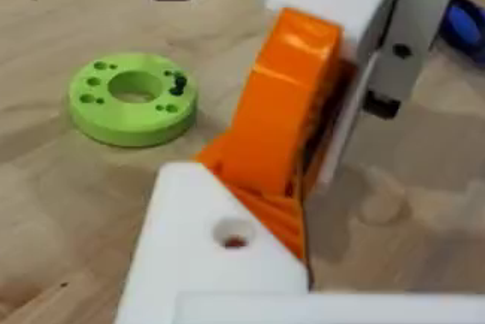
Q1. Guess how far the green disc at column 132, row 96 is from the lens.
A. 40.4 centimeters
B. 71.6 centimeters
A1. A

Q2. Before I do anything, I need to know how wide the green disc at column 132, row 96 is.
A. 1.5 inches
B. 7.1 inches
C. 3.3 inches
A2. C

